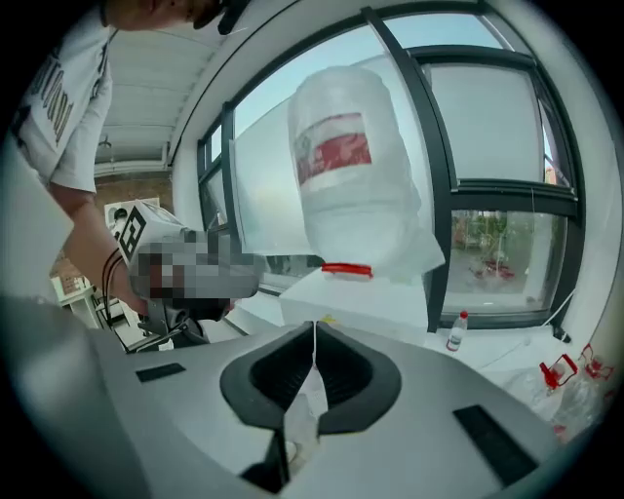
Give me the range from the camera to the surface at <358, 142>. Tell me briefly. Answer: 20.5 cm.
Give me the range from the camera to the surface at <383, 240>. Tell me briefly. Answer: 22.9 cm.
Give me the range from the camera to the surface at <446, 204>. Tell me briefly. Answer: 50.3 cm.
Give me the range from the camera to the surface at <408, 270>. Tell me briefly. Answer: 23.5 cm.
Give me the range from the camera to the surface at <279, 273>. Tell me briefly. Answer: 141.6 cm.
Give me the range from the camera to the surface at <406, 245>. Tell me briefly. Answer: 22.0 cm.
